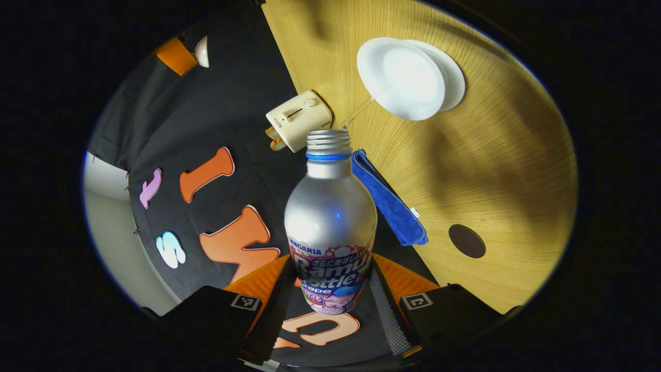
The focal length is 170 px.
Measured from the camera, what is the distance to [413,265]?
462 mm

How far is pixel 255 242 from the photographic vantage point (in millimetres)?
470

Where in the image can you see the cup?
(408, 77)

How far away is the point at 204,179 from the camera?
0.465 meters

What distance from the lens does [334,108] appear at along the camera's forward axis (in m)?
0.337

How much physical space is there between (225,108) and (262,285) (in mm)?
606

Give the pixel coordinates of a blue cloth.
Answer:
[390,204]

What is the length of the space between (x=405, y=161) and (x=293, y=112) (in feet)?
0.868

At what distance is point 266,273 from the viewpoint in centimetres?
10.2

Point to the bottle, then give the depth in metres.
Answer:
[330, 222], 0.085 metres

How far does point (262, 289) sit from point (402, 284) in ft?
0.298

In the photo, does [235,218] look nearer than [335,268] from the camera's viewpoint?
No

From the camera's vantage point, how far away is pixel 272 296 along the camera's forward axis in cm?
7.6

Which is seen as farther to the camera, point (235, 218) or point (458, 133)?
point (235, 218)

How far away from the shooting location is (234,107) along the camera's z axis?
1.415 feet

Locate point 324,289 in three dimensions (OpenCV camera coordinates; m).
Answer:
(-0.004, 0.084, 0.101)

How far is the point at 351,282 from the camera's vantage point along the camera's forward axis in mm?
103

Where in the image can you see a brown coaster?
(467,241)

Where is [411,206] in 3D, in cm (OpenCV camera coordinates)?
(16.1, 3.8, 29.4)

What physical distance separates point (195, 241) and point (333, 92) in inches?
28.86

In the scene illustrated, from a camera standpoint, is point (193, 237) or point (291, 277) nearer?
point (291, 277)
